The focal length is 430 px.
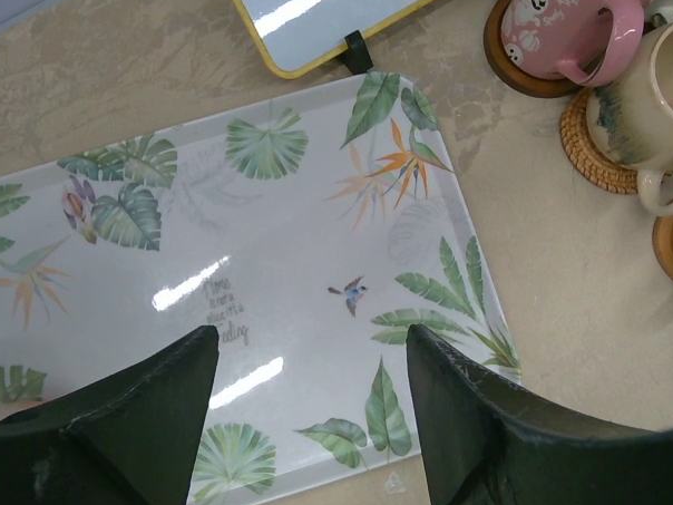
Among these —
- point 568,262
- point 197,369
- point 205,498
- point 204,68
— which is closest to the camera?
point 197,369

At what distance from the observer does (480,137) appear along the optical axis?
1.256 feet

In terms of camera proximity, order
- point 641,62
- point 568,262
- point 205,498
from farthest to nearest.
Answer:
point 568,262
point 205,498
point 641,62

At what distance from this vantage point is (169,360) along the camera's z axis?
4.21 inches

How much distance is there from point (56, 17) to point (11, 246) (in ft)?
0.711

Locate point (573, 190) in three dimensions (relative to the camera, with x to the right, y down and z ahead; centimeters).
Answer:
(20.6, -5.4, 37.5)

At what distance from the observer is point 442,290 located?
1.170 feet

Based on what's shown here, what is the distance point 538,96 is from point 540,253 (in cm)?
14.2

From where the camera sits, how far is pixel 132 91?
1.276 ft

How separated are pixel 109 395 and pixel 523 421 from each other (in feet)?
0.253

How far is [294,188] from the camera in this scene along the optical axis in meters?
0.369

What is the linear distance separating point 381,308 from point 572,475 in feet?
0.997

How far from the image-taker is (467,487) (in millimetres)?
84

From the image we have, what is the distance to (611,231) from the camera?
370 millimetres

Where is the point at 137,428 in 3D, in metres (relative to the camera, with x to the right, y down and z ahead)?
(-0.040, 0.035, 0.085)

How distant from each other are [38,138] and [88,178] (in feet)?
0.211

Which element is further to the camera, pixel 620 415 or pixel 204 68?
pixel 204 68

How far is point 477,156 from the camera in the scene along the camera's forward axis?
380 millimetres

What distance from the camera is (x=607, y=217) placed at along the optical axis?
37.2cm

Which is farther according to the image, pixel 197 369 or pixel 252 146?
pixel 252 146

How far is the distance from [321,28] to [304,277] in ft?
0.666

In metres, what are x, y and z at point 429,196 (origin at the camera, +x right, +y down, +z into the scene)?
(0.079, -0.047, 0.369)

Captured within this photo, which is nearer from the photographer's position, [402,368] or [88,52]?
[402,368]
